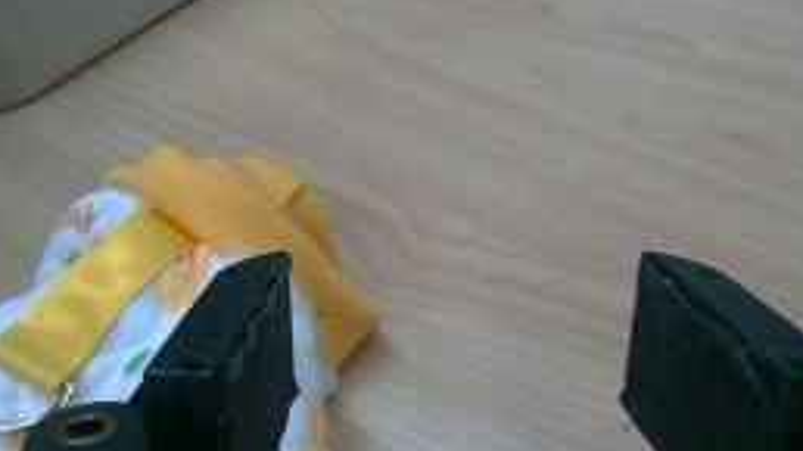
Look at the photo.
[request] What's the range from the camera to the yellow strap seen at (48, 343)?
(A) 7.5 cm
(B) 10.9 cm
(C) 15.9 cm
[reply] C
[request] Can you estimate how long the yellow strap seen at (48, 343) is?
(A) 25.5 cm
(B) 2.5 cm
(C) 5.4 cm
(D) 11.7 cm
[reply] C
